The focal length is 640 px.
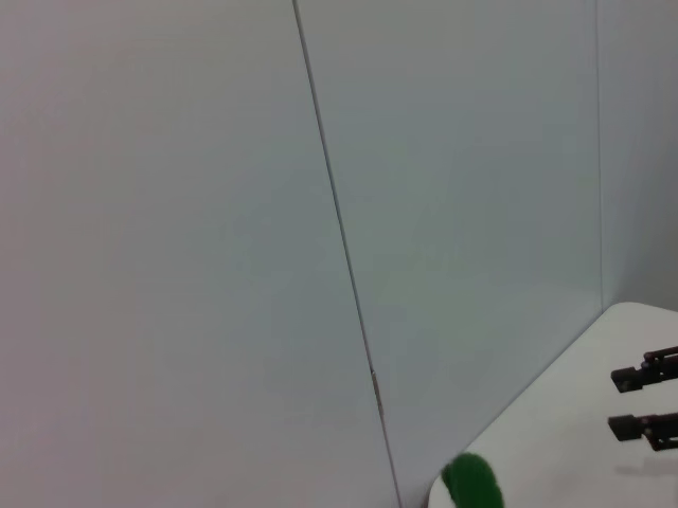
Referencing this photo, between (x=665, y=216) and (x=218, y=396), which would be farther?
(x=665, y=216)

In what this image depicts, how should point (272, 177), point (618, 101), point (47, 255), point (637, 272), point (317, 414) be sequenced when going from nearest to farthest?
1. point (47, 255)
2. point (272, 177)
3. point (317, 414)
4. point (618, 101)
5. point (637, 272)

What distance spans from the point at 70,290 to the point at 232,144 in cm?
12.9

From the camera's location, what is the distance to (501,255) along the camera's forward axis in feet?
2.056

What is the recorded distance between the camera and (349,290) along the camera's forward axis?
19.50 inches

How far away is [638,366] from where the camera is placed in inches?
27.05

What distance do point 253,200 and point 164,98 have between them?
0.087 metres

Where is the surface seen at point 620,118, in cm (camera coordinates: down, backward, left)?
(-15.5, -72.8, -32.2)

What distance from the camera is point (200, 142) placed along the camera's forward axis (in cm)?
38.6

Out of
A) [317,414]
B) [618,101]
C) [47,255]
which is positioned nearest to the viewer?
[47,255]

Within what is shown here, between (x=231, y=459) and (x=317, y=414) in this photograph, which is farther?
(x=317, y=414)

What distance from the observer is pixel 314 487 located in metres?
0.512

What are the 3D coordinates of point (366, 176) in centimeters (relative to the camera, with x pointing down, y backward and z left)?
(-6.1, -48.4, -2.5)

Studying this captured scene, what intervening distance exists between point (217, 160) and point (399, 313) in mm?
221

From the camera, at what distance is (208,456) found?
436 millimetres

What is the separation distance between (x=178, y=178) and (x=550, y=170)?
0.415 meters

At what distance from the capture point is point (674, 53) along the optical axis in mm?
783

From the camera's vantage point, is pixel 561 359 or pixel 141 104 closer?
pixel 141 104

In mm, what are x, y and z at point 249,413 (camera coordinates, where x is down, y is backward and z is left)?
(110, -453, 58)

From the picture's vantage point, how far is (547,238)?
0.677 meters

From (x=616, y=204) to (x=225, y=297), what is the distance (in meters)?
0.538

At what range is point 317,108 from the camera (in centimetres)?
44.0

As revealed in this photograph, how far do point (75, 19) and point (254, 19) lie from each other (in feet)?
0.358
